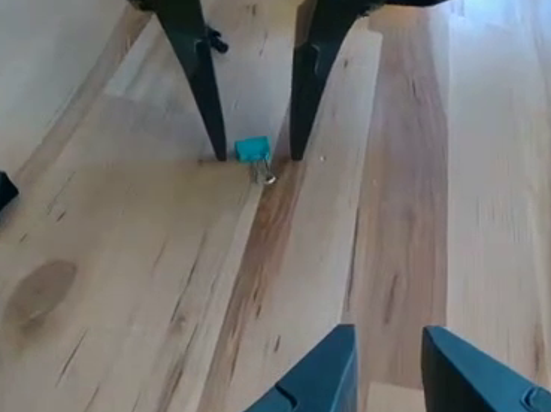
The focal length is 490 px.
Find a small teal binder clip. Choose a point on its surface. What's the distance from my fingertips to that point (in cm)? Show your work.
Where the fingertips would meet: at (397, 344), depth ≈ 10.9 cm
Small teal binder clip: at (253, 150), depth ≈ 22.6 cm
Forward = object depth − fingertip depth = 22.6 − 10.9 = 11.7 cm
Right of the fingertips ≈ -5.6 cm
Down from the fingertips ≈ -7.1 cm
Total distance = √(forward² + right² + down²) = √(11.7² + (-5.6)² + (-7.1)²) = 14.8 cm
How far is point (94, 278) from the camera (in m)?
0.18
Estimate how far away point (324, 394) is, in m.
0.07
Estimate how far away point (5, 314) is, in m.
0.17
